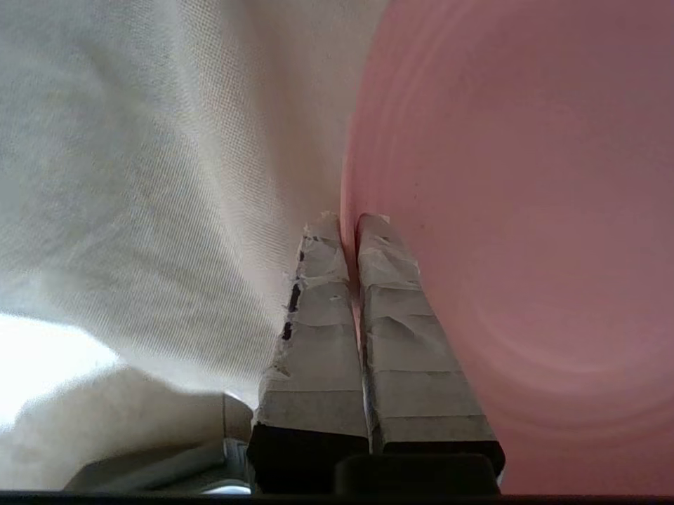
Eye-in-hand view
the spot at pixel column 599, row 100 camera depth	17.7 centimetres.
lens-to-spot at pixel column 521, row 66 distance	16.3 centimetres.
the spot at pixel column 118, row 395 depth value	58.1 centimetres.
the spot at pixel column 118, row 395 / the spot at pixel column 599, row 100 distance	61.0 centimetres.
depth of the spot at pixel column 529, row 325	19.2 centimetres.
point-to-point distance the spot at pixel column 529, row 325–the spot at pixel column 479, row 132	8.2 centimetres.
